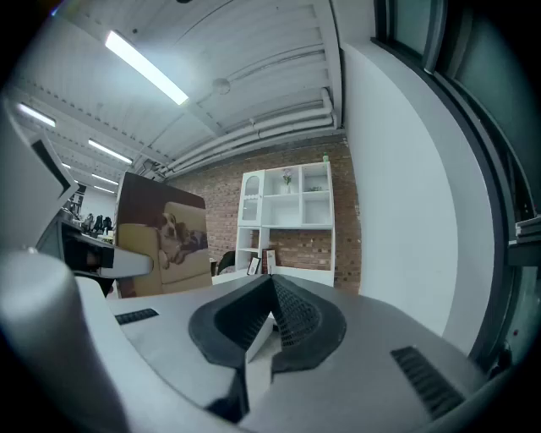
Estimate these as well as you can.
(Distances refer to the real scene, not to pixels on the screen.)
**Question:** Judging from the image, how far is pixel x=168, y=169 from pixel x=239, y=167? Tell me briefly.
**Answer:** Close to 6.9 ft.

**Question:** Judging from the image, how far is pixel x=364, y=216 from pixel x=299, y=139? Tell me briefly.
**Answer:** Close to 4.4 ft.

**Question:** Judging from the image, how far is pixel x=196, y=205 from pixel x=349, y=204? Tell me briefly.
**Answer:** Close to 4.8 ft.

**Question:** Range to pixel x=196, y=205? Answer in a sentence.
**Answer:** It's roughly 0.7 ft from the lens.

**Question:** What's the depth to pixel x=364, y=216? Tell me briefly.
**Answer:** Around 3.6 ft.

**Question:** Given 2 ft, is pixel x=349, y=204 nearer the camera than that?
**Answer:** No.

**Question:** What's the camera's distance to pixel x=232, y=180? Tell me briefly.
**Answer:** About 6.7 ft from the camera.

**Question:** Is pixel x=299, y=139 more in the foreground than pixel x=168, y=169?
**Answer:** Yes.

